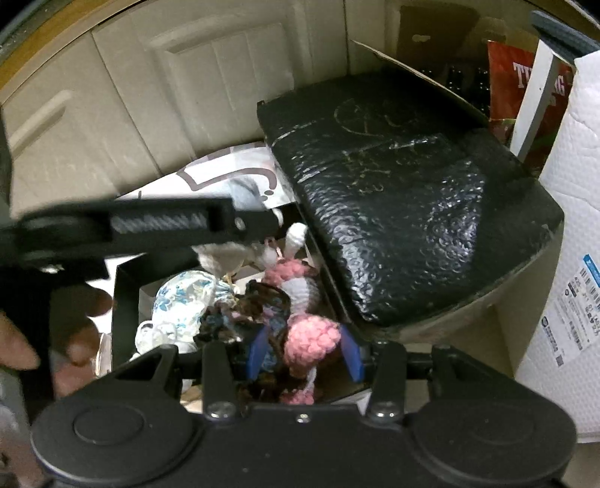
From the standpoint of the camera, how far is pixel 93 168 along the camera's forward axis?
35.6cm

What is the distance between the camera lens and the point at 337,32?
31.4 centimetres

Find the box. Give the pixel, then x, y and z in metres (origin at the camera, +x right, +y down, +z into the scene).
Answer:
(124, 300), at (-0.181, 0.040, 0.235)

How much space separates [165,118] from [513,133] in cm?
50.3

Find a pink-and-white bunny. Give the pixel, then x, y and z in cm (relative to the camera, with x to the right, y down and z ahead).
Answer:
(300, 289), at (-0.4, 2.3, 22.4)

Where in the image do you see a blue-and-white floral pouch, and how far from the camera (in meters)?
(184, 297), 0.253 meters

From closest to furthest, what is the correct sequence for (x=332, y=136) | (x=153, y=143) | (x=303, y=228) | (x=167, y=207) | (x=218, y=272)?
(x=167, y=207)
(x=218, y=272)
(x=303, y=228)
(x=332, y=136)
(x=153, y=143)

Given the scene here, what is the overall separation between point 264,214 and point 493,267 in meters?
0.179

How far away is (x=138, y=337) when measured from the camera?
207 mm

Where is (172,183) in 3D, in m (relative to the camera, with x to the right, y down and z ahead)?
(-0.213, -0.124, 0.399)

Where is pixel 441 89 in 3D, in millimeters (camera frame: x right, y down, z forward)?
(146, -185, 233)

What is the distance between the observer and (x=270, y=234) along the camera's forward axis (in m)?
0.167

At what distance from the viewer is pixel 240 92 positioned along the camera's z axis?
1.177 feet

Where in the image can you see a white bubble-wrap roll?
(574, 225)

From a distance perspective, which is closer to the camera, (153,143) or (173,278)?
(173,278)

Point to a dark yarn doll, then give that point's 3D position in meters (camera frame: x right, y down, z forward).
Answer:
(263,300), at (-0.032, 0.030, 0.210)

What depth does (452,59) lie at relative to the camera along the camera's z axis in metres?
0.358

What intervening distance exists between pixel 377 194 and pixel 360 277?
0.079 metres

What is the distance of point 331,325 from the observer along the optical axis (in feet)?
0.653

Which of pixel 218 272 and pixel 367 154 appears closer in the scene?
pixel 218 272

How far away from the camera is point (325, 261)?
0.221 metres

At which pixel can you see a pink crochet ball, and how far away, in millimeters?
(311,338), 191 millimeters

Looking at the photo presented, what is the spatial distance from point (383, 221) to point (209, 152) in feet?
1.124
